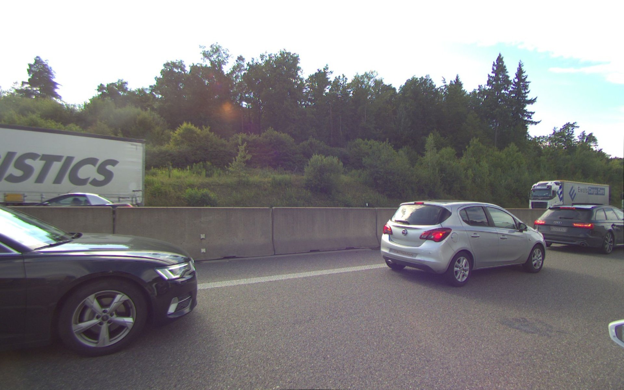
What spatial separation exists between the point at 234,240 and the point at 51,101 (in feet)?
167

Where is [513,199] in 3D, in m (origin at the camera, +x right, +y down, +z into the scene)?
(32.91, 0.37, 53.07)

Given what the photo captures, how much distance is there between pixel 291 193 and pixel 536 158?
63.9m

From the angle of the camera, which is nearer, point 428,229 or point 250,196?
point 428,229

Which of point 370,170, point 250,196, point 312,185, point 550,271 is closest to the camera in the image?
point 550,271

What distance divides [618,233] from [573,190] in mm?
38066

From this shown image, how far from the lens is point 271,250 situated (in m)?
8.16

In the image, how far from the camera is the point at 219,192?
29.3 metres

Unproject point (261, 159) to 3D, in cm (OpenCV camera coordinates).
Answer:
(-695, -479, 4216)

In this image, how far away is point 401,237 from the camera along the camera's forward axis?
6045 millimetres

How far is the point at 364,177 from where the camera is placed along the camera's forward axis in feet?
135

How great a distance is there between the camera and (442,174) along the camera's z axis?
4631cm

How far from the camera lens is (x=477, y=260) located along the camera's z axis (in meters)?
5.96

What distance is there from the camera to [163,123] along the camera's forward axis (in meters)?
57.0

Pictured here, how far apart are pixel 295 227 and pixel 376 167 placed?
32.7 metres

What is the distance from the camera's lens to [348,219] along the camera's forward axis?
31.4ft

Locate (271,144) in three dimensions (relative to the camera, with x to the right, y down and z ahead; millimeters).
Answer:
(-5707, -6755, 42761)

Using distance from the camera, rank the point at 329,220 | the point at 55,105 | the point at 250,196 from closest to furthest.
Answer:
the point at 329,220 < the point at 250,196 < the point at 55,105

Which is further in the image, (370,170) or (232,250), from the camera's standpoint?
(370,170)

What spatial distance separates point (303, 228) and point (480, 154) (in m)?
57.8

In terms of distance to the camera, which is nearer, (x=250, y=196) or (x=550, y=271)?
(x=550, y=271)

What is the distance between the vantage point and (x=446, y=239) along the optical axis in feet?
18.1

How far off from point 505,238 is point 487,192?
157 ft
